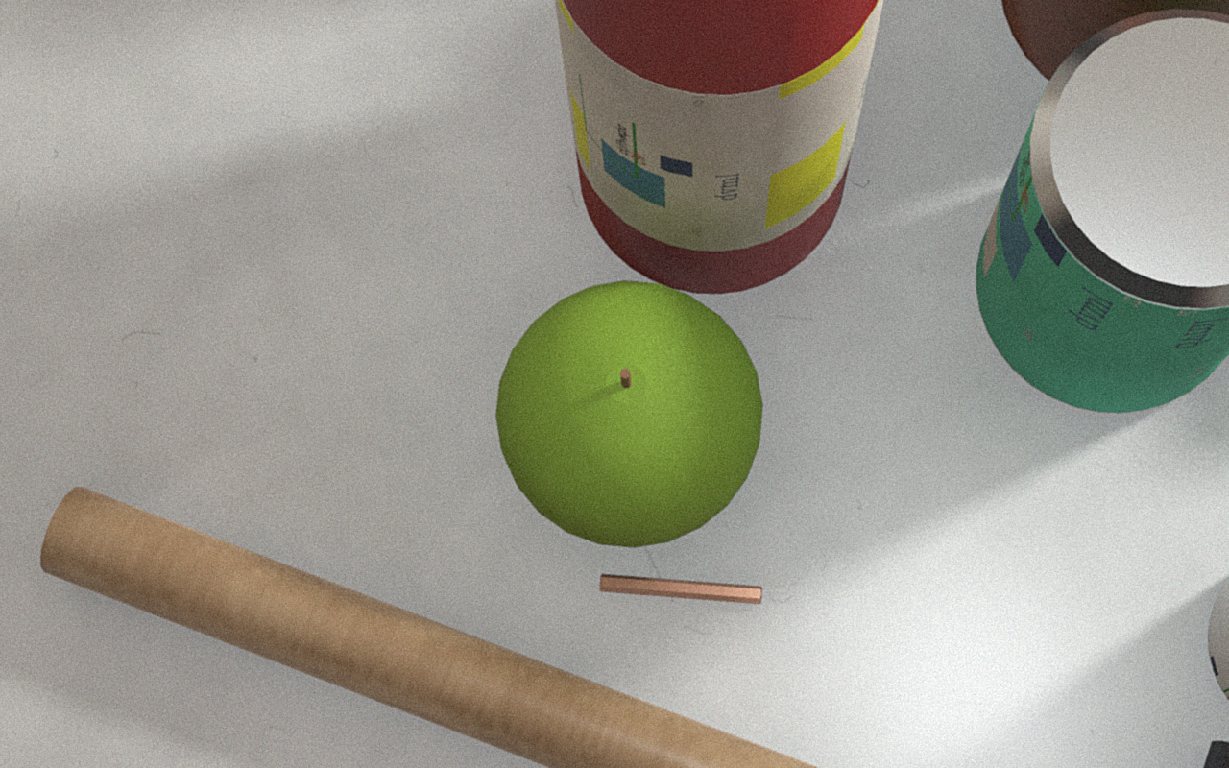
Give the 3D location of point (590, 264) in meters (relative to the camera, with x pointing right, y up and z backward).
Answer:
(-0.007, 0.034, -0.633)

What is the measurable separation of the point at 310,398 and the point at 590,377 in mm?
103

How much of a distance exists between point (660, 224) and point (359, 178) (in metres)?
0.107

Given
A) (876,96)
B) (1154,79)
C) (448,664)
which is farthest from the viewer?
(876,96)

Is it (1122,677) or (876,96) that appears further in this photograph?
(876,96)

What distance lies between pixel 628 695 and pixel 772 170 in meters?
0.146

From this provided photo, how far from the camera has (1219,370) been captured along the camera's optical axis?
0.619 metres

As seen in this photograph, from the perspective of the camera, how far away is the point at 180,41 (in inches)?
25.71

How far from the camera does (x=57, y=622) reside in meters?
0.612

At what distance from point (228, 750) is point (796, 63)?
252 mm

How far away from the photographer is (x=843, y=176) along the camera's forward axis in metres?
0.600

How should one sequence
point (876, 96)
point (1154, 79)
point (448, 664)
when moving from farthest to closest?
point (876, 96)
point (448, 664)
point (1154, 79)

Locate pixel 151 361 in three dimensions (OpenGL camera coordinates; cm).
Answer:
(-13.0, 0.6, -62.9)

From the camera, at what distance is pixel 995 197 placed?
63.4 centimetres

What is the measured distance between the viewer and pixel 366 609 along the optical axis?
0.587 meters

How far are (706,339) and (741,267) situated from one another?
0.046 metres

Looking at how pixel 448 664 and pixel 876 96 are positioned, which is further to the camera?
pixel 876 96

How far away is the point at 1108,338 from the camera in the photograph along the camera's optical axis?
1.804 feet

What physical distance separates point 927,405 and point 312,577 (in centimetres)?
17.4

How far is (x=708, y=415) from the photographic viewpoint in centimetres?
56.0

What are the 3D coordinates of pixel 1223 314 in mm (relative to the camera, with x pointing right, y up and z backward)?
(141, 16, -521)

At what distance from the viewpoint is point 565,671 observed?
23.21 inches

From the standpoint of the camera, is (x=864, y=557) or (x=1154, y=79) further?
(x=864, y=557)
